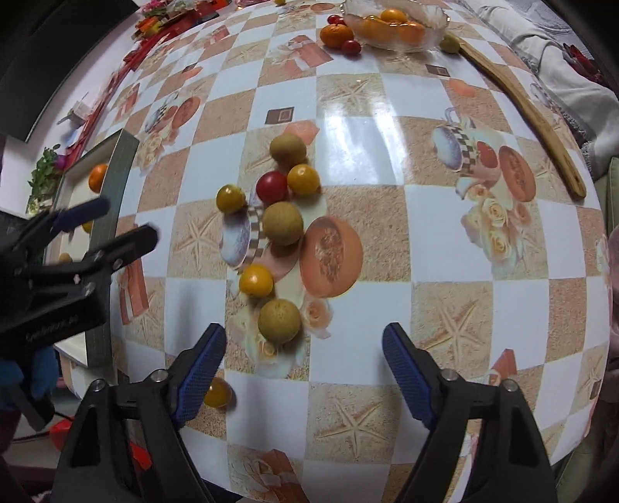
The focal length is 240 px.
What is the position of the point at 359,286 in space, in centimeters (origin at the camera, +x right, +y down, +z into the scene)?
(3.5, 1.4, 14.6)

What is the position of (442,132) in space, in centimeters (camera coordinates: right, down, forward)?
(11.2, -10.6, 14.6)

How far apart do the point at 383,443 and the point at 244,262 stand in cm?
16.4

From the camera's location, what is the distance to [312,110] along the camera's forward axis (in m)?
0.175

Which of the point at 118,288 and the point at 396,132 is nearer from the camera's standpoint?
the point at 396,132

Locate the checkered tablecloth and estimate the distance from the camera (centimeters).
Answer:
(387, 163), 15.3 centimeters

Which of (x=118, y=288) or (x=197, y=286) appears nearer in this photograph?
(x=197, y=286)

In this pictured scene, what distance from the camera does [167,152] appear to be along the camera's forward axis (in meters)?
0.210

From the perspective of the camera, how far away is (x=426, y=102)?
0.153 metres

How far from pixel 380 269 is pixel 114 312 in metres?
0.264

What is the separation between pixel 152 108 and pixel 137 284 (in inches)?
10.55

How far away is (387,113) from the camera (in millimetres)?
159

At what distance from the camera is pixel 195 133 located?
0.203m

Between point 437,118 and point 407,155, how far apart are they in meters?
0.055

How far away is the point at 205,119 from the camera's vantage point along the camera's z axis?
0.204 m

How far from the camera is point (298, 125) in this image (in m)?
0.175

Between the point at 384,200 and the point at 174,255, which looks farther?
the point at 174,255

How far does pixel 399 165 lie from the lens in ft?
0.494
